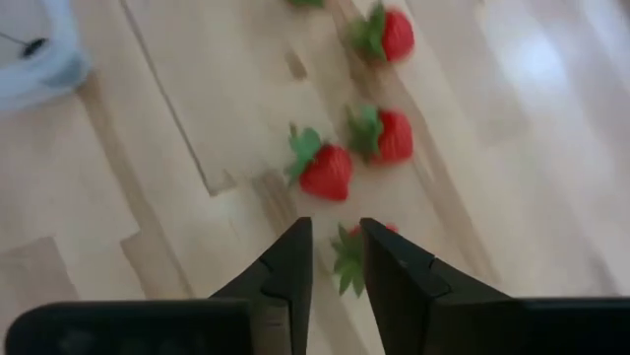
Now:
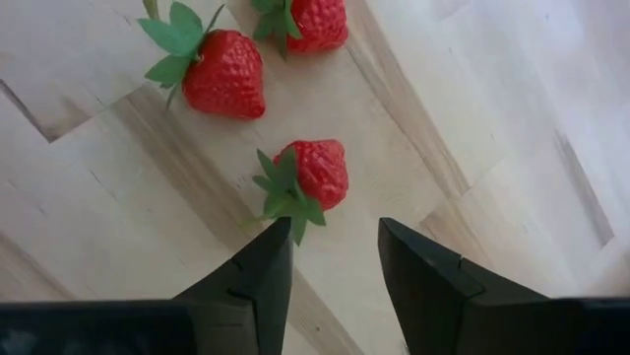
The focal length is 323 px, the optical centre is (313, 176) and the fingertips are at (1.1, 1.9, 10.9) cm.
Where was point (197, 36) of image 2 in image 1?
[316, 147]
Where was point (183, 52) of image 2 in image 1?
[305, 155]
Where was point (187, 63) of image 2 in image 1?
[306, 162]
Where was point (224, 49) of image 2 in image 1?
[331, 158]
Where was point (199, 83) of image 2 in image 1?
[310, 175]
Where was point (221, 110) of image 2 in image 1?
[320, 194]
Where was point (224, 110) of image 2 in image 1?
[322, 194]
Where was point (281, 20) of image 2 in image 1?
[369, 143]
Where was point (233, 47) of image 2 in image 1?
[337, 158]
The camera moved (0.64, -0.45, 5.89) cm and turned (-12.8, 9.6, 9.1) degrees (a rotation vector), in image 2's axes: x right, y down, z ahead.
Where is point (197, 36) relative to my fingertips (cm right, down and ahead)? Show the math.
Match in image 1: (316, 147)
Lens distortion: small
Without the rotation = (316, 147) rotated by (12.8, -9.6, -9.1) degrees = (249, 75)
Disparity in x = 249 − 197 = 52 px
Pixels from centre = 249 − 313 = -64 px
Depth = (focal length × move right − pixels from centre × move ahead) ÷ disparity = (323 × 0.64 − (-64) × 5.89) ÷ 52 = (206.72 − (-376.96)) ÷ 52 = 583.68 ÷ 52 = 11.2 cm
Right of the camera = (x − centre x) × depth ÷ focal length = (197 − 313) × 11.2 ÷ 323 = -4.0 cm
Down from the camera = (y − centre y) × depth ÷ focal length = (36 − 176) × 11.2 ÷ 323 = -4.9 cm
From the fingertips = (right, down, depth) − fingertips = (-4.0, -4.9, 11.2) − (1.1, 1.9, 10.9) = (-5.1, -6.8, 0.3) cm
Between the fingers? no
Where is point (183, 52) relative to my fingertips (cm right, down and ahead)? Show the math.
Match in image 1: (305, 155)
Lens distortion: small
Without the rotation = (305, 155) rotated by (12.8, -9.6, -9.1) degrees = (239, 85)
Disparity in x = 239 − 183 = 56 px
Pixels from centre = 239 − 313 = -74 px
Depth = (focal length × move right − pixels from centre × move ahead) ÷ disparity = (323 × 0.64 − (-74) × 5.89) ÷ 56 = (206.72 − (-435.86)) ÷ 56 = 642.58 ÷ 56 = 11.5 cm
Right of the camera = (x − centre x) × depth ÷ focal length = (183 − 313) × 11.5 ÷ 323 = -4.6 cm
Down from the camera = (y − centre y) × depth ÷ focal length = (52 − 176) × 11.5 ÷ 323 = -4.4 cm
From the fingertips = (right, down, depth) − fingertips = (-4.6, -4.4, 11.5) − (1.1, 1.9, 10.9) = (-5.7, -6.3, 0.6) cm
Between the fingers? no
